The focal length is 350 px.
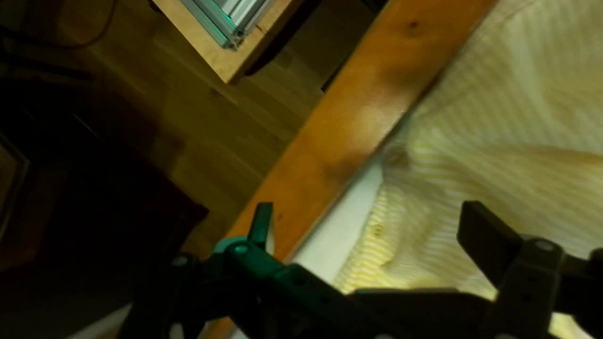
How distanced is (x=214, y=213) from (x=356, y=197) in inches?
47.98

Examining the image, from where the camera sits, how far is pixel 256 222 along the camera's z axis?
13.5cm

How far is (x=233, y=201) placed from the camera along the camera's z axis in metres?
1.486

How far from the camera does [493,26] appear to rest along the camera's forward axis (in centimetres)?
24.7

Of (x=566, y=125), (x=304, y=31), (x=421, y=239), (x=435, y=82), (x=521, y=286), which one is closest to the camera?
(x=521, y=286)

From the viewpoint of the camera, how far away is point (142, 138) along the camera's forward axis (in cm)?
160.9

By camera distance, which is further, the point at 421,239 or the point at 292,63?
the point at 292,63

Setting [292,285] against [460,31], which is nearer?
[292,285]

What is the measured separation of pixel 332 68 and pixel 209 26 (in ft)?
2.552

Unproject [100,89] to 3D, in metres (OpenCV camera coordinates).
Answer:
(-0.971, -0.390, 1.657)

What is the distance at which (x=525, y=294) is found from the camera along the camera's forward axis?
8.6 centimetres

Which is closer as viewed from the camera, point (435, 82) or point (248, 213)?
point (435, 82)

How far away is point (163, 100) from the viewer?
1523 mm

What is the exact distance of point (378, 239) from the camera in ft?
1.329

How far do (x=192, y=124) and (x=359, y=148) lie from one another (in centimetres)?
132.1

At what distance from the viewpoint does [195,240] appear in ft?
5.260

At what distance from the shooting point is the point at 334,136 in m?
0.295

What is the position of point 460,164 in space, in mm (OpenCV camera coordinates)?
(120, -5, 264)

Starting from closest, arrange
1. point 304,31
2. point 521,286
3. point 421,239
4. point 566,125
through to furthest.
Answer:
point 521,286 < point 566,125 < point 421,239 < point 304,31

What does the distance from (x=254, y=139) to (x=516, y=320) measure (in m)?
1.350

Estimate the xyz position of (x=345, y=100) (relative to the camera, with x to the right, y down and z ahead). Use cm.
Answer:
(3.5, -5.9, 28.7)

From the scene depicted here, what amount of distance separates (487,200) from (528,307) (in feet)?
0.685

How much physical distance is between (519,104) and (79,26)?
76.96 inches
